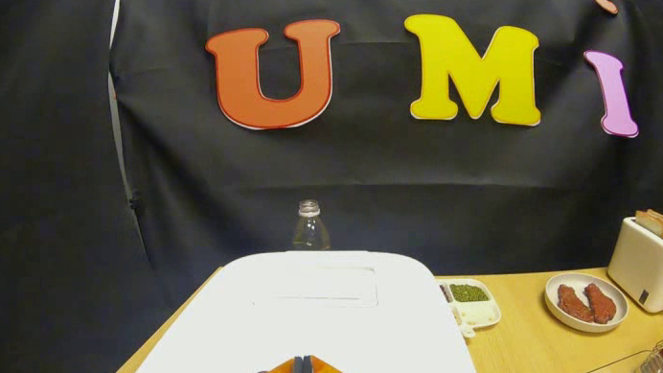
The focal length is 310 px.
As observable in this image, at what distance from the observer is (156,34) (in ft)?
1.996

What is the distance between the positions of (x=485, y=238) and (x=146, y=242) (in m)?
0.898

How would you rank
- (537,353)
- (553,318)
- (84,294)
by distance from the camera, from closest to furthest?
1. (537,353)
2. (553,318)
3. (84,294)

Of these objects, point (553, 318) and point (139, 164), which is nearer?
point (553, 318)

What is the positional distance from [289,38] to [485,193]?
0.593 meters

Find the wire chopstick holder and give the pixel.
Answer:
[658, 369]

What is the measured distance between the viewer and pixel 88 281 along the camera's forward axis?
543 mm

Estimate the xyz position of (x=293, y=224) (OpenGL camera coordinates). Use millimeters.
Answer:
(-87, -100, -699)

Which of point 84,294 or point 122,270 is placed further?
point 122,270

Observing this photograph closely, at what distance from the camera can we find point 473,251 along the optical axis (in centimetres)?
68.5

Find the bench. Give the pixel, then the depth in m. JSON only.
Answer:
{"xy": [527, 349], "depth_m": 0.318}

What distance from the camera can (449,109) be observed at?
0.628m

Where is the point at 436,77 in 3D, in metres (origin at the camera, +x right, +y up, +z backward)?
(0.230, 0.280, -0.612)

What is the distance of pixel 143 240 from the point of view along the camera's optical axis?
72.5 centimetres

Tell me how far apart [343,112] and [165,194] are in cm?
49.2

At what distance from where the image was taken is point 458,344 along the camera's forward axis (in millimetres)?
160

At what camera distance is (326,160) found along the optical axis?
0.666 m

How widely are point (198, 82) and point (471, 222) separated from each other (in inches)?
29.31

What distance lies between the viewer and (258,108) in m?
0.651

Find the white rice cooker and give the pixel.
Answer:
[316,329]
